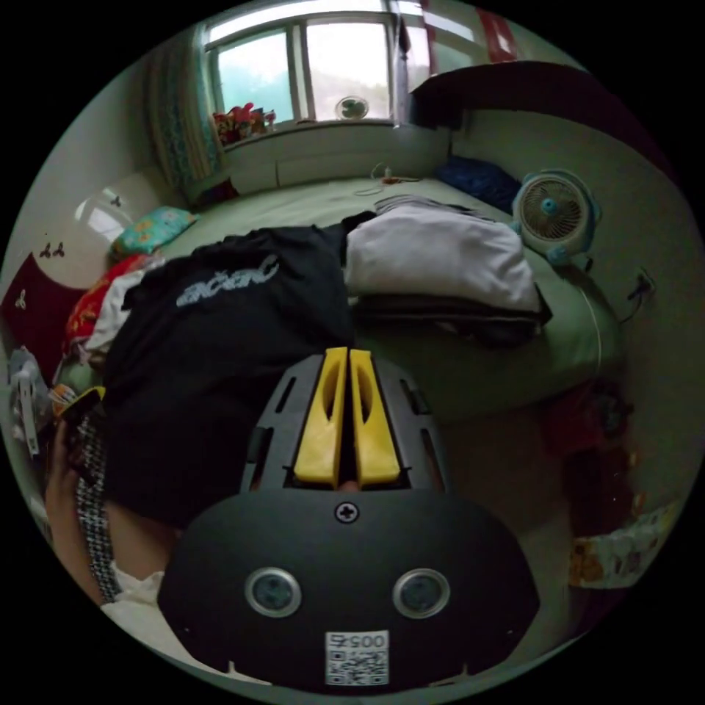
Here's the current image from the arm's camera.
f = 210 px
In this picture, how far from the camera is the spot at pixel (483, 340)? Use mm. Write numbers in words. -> Two hundred seventy-nine millimetres.
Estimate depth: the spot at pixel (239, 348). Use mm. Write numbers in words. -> Three hundred twenty-five millimetres.
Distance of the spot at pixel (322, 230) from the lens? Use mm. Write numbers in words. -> Five hundred sixteen millimetres.
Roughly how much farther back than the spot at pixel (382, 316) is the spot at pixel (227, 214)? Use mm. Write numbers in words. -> Six hundred twenty-five millimetres.
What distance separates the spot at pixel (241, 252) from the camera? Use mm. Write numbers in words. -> Four hundred sixty-eight millimetres.
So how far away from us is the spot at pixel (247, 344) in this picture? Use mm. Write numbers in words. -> Three hundred twenty-eight millimetres.
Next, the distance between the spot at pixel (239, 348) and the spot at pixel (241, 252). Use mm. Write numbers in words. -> Three hundred twenty-one millimetres.
